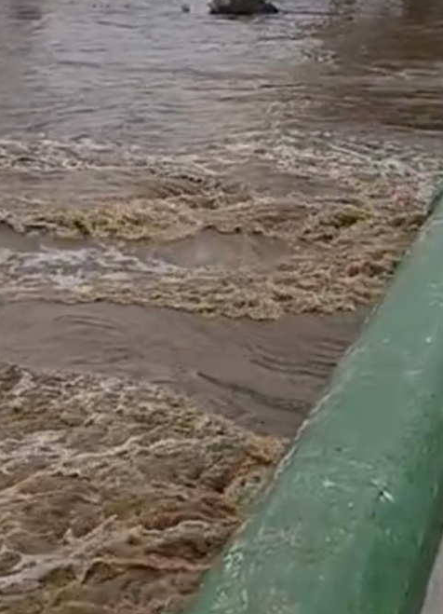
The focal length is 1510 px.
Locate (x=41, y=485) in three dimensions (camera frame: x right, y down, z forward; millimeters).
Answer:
(-662, 657, 5567)

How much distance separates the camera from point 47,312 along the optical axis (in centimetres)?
779

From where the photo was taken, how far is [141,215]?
9.84 m

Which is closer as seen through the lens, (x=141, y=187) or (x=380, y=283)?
(x=380, y=283)

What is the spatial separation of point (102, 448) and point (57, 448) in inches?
7.1

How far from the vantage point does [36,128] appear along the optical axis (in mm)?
13862

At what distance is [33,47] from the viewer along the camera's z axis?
20.8m

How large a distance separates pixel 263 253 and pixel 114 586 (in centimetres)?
441

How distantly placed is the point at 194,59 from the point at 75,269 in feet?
37.4

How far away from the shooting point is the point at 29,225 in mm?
9620

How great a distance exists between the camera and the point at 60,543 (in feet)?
16.7

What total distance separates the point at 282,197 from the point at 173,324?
3.10m

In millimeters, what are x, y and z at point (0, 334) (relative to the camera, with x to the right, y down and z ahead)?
(-1084, 132, 7411)

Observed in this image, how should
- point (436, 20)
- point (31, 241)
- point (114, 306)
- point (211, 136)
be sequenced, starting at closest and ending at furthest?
1. point (114, 306)
2. point (31, 241)
3. point (211, 136)
4. point (436, 20)

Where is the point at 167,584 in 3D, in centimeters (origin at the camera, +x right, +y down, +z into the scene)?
(-17, 88, 482)

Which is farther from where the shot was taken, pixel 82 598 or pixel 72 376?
pixel 72 376

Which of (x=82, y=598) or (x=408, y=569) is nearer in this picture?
(x=408, y=569)

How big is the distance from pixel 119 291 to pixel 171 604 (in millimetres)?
3638

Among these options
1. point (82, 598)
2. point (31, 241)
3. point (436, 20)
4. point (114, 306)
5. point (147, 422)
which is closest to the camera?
point (82, 598)

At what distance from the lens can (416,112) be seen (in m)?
14.7

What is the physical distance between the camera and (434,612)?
8.55ft

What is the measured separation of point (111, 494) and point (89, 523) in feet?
0.82

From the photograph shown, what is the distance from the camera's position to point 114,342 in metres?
7.26
